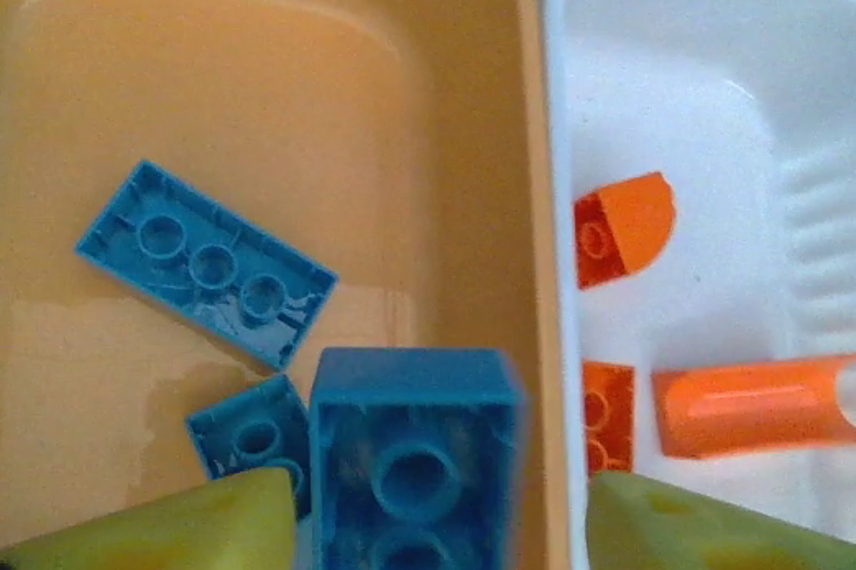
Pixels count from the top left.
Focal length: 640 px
Q1. Counting objects from the left edge of the photo, would the small brick at (247, 431) be counted before the blurred blue brick at (406, 418)?
[1] no
[2] yes
A1. 2

Q2. Which way should the wrist camera pan, left or right, to bring the long brick at (209, 265) to the middle of the image?
[1] right
[2] left
A2. 2

Q3. Would an arrow drawn from the gripper pointing toward the small brick at (247, 431) aim to the left or right?
[1] right
[2] left
A3. 2

